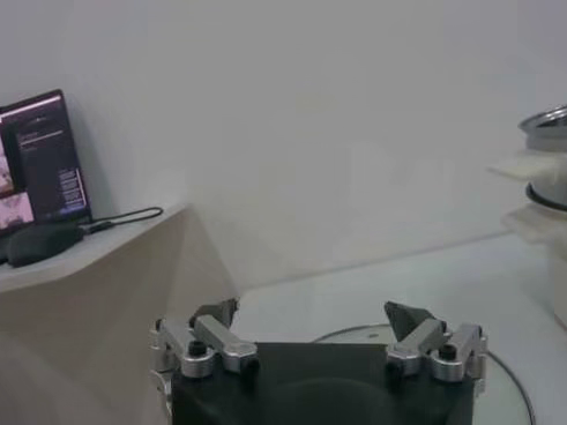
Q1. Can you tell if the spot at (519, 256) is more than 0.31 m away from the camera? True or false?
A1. True

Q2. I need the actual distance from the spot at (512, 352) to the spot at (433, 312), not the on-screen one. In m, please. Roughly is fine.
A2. Estimated: 0.12 m.

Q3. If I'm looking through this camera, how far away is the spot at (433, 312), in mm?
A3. About 472 mm from the camera.

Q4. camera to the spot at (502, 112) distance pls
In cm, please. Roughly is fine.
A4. 62 cm, roughly.

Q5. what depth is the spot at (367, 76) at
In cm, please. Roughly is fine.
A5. Looks like 64 cm.

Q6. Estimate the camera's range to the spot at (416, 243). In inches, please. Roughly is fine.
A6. 26 in.

